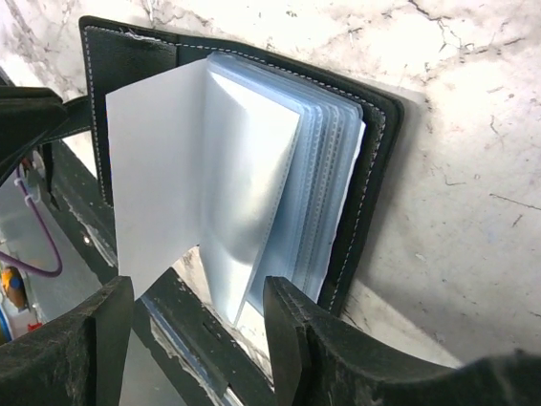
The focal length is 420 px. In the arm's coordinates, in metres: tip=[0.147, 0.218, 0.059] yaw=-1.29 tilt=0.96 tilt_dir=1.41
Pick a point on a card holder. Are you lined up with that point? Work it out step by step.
Card holder: pixel (132, 53)
Going straight down, the gripper lands at: (255, 257)
Error right in the picture ≈ -0.076 m
Error up in the picture ≈ 0.069 m
Picture right, in the arm's axes = (cos(yaw), sin(yaw)) = (cos(-1.29), sin(-1.29)) = (0.277, -0.961)
Picture up, in the arm's axes = (-sin(yaw), cos(yaw)) = (0.961, 0.277)
Move = error right × picture right + error up × picture up = -0.076 × (0.277, -0.961) + 0.069 × (0.961, 0.277) = (0.045, 0.092) m
Goal = tip + move = (0.147, 0.218) + (0.045, 0.092) = (0.192, 0.310) m
Distance to move = √(0.045² + 0.092²) = 0.102 m
Lined up (within 0.02 m)? 0.102 ≥ 0.02, so no
